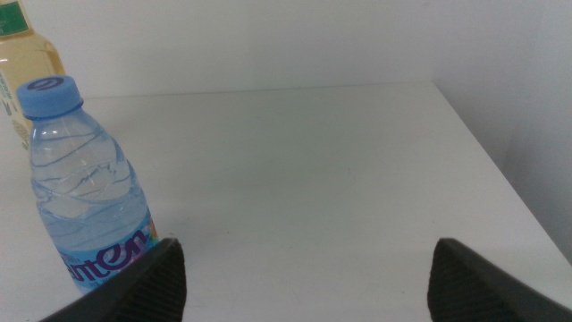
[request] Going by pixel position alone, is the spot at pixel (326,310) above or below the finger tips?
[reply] Below.
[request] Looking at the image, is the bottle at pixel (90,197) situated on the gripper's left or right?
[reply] left
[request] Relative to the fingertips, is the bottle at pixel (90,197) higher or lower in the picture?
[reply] Higher.
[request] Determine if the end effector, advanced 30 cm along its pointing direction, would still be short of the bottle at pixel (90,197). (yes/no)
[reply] No.
